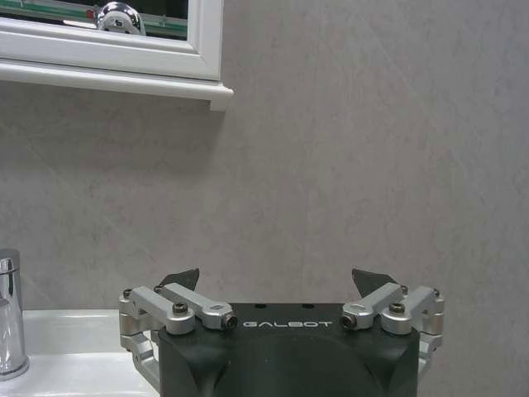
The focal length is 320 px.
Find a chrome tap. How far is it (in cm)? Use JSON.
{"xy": [13, 359], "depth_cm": 47.9}
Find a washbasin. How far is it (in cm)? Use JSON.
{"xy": [78, 359], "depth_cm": 52.4}
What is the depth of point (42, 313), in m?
0.536
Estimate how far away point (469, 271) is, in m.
0.675
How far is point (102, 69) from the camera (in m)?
0.435
